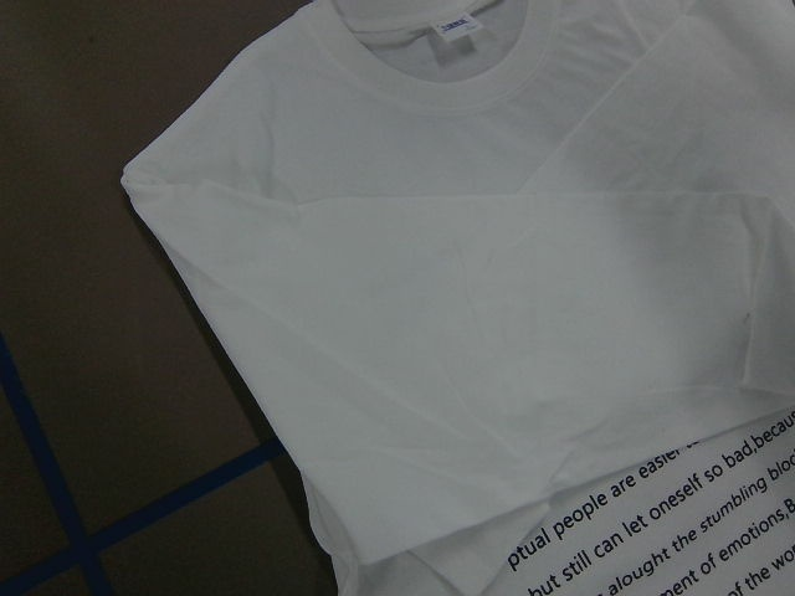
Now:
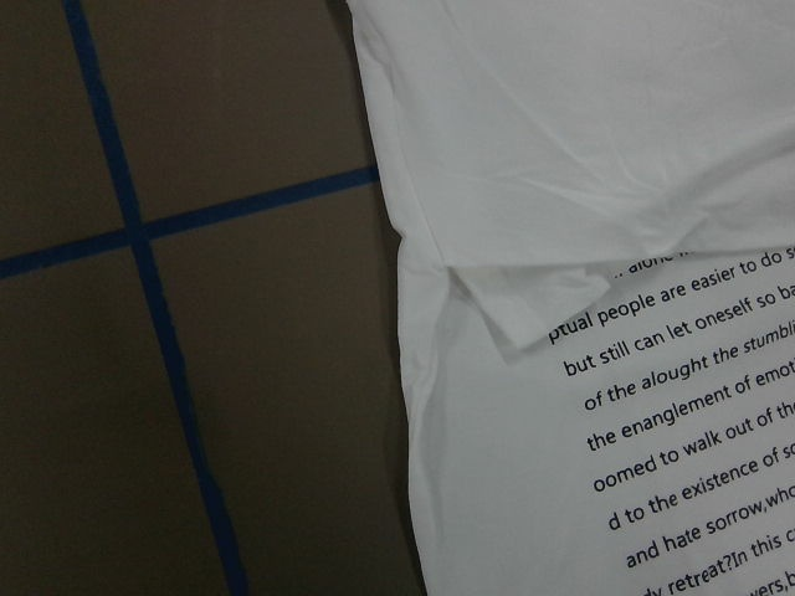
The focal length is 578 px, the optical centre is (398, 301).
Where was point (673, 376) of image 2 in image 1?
[638, 575]
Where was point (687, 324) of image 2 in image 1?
[642, 517]
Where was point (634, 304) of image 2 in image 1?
[587, 507]
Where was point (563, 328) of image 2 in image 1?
[522, 551]
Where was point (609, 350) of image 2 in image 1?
[570, 565]
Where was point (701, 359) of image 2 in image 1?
[661, 551]
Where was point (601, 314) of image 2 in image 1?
[557, 526]
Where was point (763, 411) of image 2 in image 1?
[731, 590]
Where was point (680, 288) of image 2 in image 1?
[628, 479]
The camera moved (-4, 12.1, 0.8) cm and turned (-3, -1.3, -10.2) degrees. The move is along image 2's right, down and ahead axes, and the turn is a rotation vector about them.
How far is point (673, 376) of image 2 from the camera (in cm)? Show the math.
In image 1: (638, 575)
Lens distortion: small
With the camera's turn undone = (638, 575) rotated by (3, 1.3, 10.2) degrees = (598, 579)
Disparity in y = 579 - 376 = 203 px
Pixels from centre = 579 - 301 = 278 px
Depth = (focal length · move down - pixels from centre · move ahead) / disparity = (578 · 12.1 - 278 · 0.8) / 203 = (6993.8 - 222.4) / 203 = 6771.4 / 203 = 33.4 cm
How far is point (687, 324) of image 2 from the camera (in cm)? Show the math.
In image 1: (642, 517)
Lens distortion: small
With the camera's turn undone = (642, 517) rotated by (3, 1.3, 10.2) degrees = (613, 525)
Disparity in y = 525 - 324 = 201 px
Pixels from centre = 525 - 301 = 224 px
Depth = (focal length · move down - pixels from centre · move ahead) / disparity = (578 · 12.1 - 224 · 0.8) / 201 = (6993.8 - 179.2) / 201 = 6814.6 / 201 = 33.9 cm
